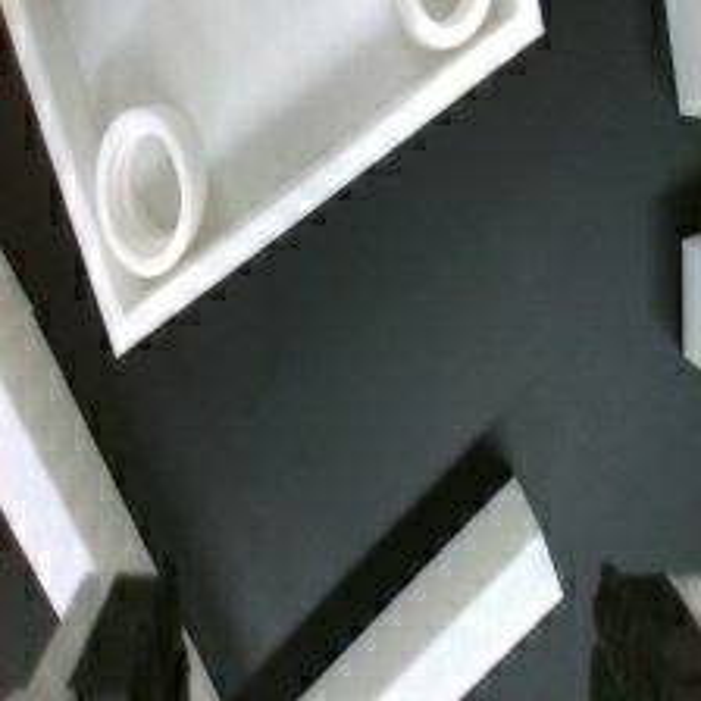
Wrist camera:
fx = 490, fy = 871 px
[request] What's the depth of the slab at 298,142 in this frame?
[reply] 19.6 centimeters.
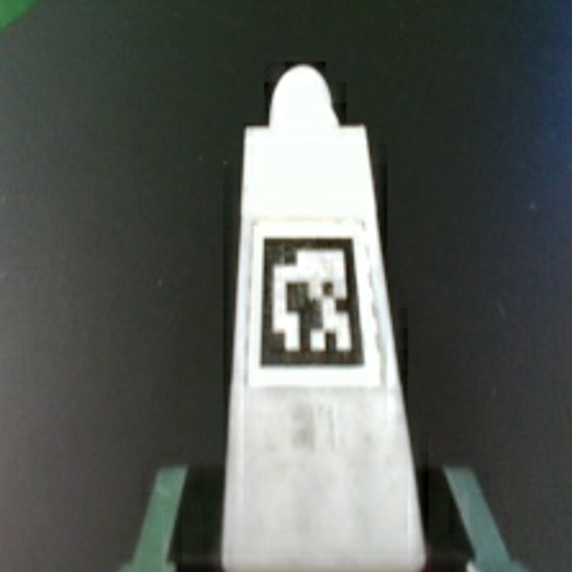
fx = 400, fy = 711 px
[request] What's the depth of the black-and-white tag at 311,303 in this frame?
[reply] 8.0 centimeters.
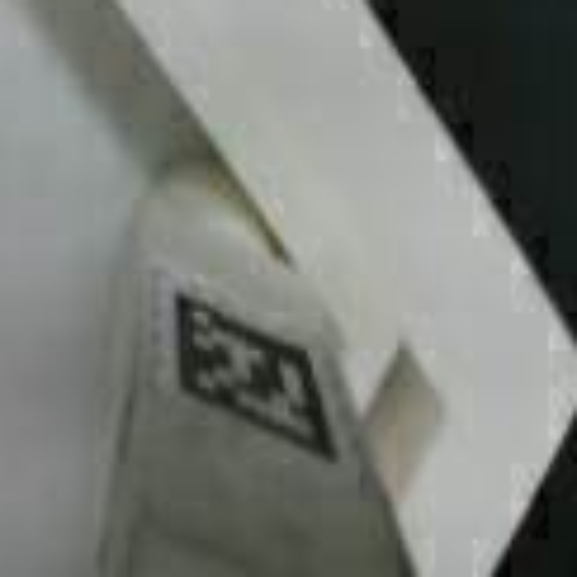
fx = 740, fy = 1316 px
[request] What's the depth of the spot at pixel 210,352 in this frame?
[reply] 9.8 centimeters.
